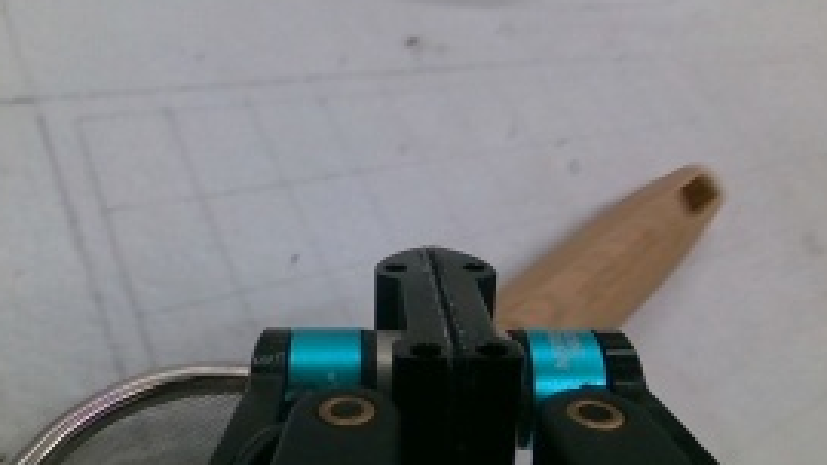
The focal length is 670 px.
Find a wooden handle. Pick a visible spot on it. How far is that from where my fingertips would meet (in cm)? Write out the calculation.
Where the fingertips would meet: pixel (425, 315), depth ≈ 11.2 cm
Wooden handle: pixel (586, 286), depth ≈ 14.1 cm
Forward = object depth − fingertip depth = 14.1 − 11.2 = 2.9 cm
Right of the fingertips ≈ 3.7 cm
Down from the fingertips ≈ -0.5 cm
Distance = √(forward² + right² + down²) = √(2.9² + 3.7² + (-0.5)²) = 4.7 cm
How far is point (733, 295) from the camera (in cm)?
18.6
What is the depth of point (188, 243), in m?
0.13
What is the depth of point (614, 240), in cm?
15.9
